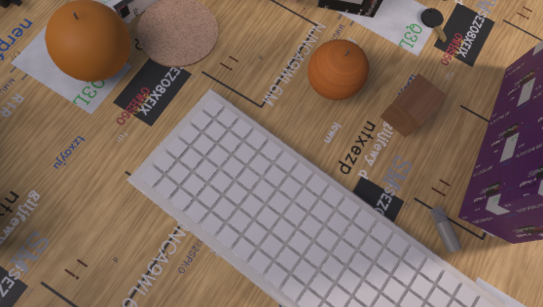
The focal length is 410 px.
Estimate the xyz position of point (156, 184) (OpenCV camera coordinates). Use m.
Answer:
(-0.113, 0.030, 0.396)

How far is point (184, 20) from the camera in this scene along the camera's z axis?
1.537ft

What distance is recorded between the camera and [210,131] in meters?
0.42

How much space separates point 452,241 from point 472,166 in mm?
92

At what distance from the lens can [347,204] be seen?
0.41m

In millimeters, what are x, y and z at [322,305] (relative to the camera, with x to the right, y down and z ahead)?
(46, 138, 377)

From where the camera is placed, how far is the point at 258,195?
0.40 metres

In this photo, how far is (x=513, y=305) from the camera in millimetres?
416

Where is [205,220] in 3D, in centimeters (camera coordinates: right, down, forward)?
(-6.3, 6.4, 38.9)

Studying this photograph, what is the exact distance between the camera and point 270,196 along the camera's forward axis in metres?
0.41

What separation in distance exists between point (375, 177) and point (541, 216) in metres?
0.14

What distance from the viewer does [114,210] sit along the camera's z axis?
39.7 cm

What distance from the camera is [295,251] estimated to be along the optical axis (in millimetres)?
393

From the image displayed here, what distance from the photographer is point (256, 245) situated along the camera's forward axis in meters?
0.39
